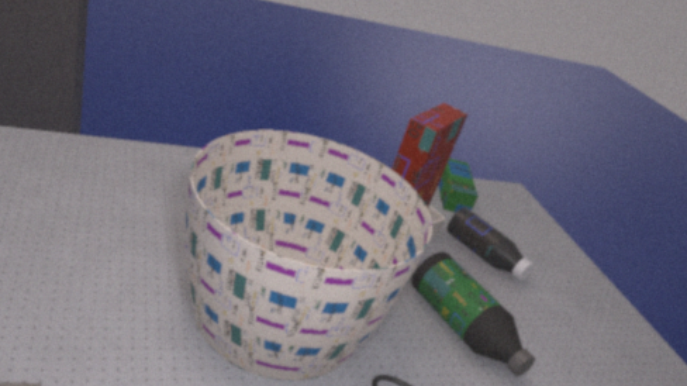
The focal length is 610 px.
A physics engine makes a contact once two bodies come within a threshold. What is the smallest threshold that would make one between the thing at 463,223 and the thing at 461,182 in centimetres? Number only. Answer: 4.8
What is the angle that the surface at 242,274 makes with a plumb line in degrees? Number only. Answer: 4
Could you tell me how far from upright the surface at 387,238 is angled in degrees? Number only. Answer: 8
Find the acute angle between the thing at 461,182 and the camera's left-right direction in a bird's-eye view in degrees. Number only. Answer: 88
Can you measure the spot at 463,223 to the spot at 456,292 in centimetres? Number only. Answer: 20.1
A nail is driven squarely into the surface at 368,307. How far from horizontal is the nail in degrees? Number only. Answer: 6
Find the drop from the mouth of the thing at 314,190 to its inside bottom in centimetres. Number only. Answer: 16.6
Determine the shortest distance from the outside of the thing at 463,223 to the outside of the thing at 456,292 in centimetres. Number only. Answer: 10.1
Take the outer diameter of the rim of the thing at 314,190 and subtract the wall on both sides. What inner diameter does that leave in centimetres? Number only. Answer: 24.2
